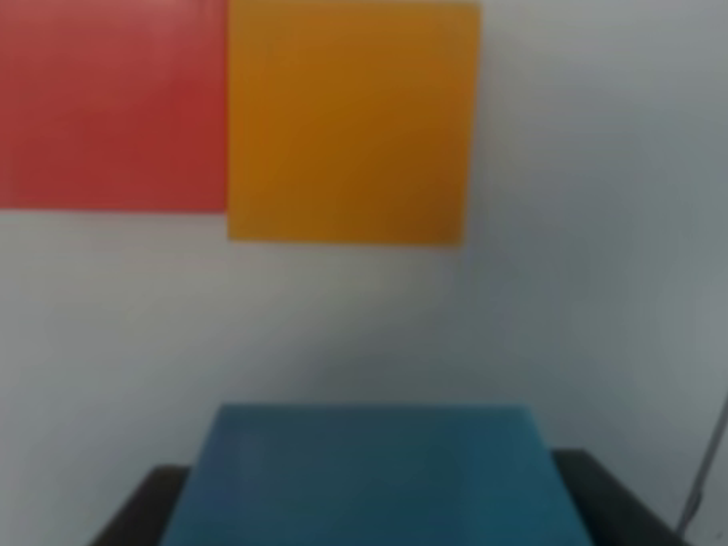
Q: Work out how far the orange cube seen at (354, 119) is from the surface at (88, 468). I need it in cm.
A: 10.2 cm
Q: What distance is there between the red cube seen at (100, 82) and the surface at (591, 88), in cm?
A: 9.7 cm
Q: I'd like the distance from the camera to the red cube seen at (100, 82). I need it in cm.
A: 15.3 cm
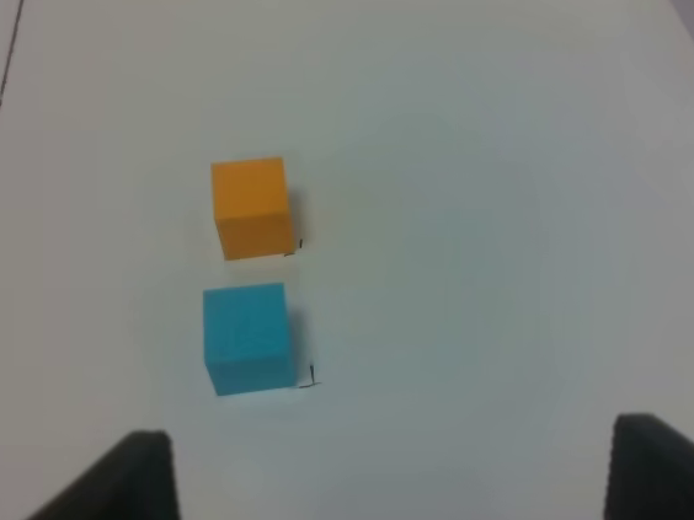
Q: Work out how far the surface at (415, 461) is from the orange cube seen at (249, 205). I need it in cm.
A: 15.9 cm
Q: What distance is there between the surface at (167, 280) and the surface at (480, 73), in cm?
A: 25.9 cm
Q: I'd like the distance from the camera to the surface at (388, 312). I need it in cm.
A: 41.3 cm
